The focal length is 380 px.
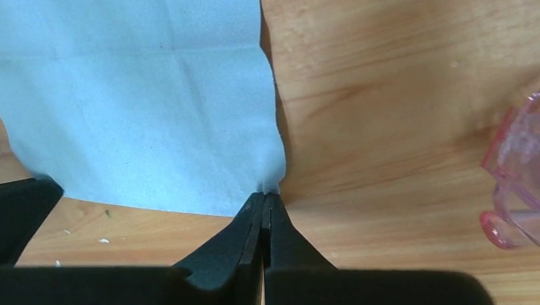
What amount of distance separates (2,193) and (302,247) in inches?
6.00

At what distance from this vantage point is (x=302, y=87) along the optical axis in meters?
0.12

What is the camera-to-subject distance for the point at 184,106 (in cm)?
13.8

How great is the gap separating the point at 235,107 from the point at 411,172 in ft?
0.21

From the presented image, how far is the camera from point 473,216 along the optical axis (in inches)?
4.89

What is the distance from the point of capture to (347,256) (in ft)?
0.51

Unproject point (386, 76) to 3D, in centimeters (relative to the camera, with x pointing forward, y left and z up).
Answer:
(10.9, -3.4, 2.2)

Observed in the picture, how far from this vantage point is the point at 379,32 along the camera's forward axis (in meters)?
0.10

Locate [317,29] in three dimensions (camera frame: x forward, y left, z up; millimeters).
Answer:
(108, -14, 35)

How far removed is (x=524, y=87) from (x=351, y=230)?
3.00 inches

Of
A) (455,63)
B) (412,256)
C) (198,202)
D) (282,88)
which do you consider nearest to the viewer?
(455,63)

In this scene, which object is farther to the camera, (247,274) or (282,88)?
(282,88)

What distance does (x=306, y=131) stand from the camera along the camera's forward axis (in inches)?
5.05

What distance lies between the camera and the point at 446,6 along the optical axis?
9.4 centimetres

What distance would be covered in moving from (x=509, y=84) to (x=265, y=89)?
0.229ft

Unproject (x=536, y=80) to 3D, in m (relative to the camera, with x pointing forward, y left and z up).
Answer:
(0.096, -0.069, 0.019)

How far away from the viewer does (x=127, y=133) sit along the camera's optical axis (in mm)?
157

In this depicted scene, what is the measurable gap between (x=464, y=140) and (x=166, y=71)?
0.10m

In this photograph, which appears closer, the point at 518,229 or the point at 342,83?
the point at 518,229

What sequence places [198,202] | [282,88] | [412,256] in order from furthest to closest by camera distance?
1. [198,202]
2. [412,256]
3. [282,88]

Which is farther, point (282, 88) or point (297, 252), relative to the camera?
point (282, 88)

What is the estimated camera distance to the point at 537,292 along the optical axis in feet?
0.43

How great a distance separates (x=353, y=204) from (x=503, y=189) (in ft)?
0.19
